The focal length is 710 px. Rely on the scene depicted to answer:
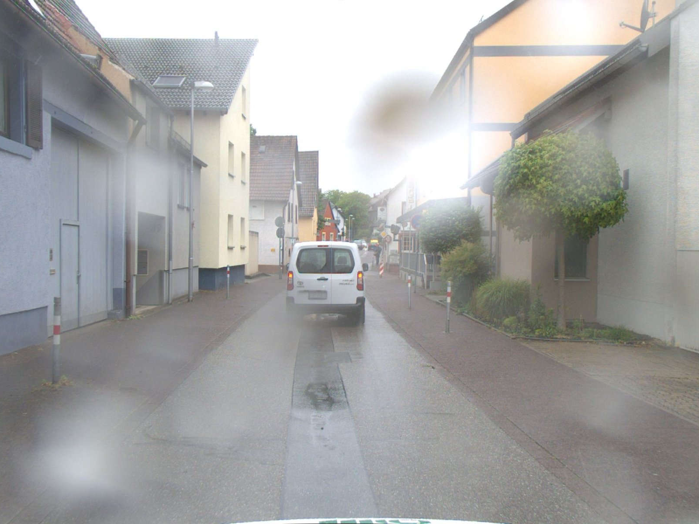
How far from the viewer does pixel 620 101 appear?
49.9 feet

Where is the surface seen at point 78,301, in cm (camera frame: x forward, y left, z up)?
(1341, 517, -72)

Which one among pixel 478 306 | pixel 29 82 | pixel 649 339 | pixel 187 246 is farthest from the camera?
pixel 187 246

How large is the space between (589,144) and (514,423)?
8306 mm

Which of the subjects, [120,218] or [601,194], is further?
[120,218]

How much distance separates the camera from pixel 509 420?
268 inches

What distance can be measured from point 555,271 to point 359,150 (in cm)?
3261

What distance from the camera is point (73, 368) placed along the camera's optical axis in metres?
8.65

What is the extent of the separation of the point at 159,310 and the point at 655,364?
1247 centimetres

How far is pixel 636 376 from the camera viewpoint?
907cm

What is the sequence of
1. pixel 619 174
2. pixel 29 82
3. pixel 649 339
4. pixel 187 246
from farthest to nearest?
pixel 187 246 > pixel 619 174 > pixel 649 339 > pixel 29 82

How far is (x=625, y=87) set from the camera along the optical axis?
14903mm

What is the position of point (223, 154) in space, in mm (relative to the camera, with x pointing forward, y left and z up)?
(26705, 4792, 3904)

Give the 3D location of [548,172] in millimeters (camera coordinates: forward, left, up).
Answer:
(13449, -3769, 1620)

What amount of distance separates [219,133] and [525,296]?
568 inches

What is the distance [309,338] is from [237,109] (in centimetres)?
1691

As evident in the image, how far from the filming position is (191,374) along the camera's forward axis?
352 inches

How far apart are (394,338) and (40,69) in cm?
754

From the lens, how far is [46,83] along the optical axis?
35.9 feet

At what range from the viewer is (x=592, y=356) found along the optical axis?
35.3 ft

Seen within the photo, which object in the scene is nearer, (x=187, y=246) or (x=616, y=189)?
(x=616, y=189)

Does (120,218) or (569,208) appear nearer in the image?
(569,208)

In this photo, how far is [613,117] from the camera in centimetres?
1552
